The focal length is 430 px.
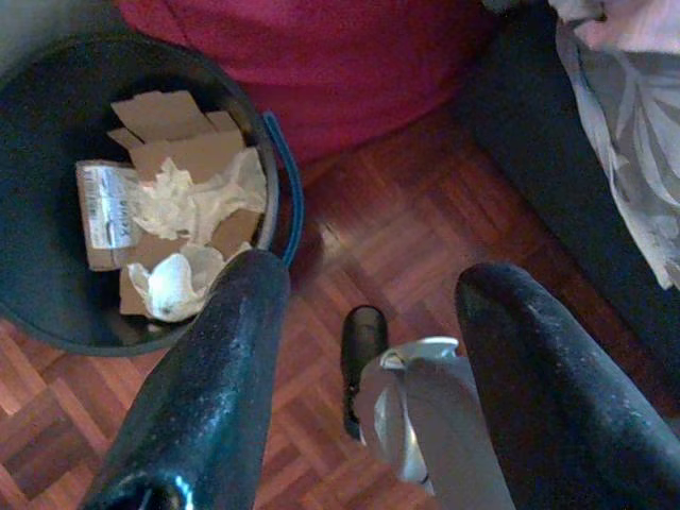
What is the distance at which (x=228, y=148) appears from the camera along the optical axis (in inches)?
19.19

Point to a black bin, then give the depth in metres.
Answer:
[43, 308], 0.421 metres

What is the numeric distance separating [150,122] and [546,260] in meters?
0.584

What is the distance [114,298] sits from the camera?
0.507 meters

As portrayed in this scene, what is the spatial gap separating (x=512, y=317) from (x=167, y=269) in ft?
1.377

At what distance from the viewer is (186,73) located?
401 mm

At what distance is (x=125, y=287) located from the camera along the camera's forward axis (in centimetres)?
49.5

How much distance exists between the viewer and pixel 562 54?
40.7 cm

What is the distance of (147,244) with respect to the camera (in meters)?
0.529

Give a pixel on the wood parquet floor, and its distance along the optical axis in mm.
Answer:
(404,223), 658 mm

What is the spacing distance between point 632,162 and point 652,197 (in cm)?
4.0

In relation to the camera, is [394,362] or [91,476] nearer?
[394,362]

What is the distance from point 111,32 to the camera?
15.04 inches

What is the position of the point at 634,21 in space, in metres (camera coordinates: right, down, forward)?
(0.192, -0.153, 0.275)

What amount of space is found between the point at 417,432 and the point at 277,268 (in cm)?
22.4

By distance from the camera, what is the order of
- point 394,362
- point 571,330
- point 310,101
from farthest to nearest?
point 310,101 → point 394,362 → point 571,330

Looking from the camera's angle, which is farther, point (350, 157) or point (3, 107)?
point (350, 157)

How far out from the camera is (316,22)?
0.365m

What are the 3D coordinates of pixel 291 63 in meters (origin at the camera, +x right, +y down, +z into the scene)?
(-0.046, -0.181, 0.400)
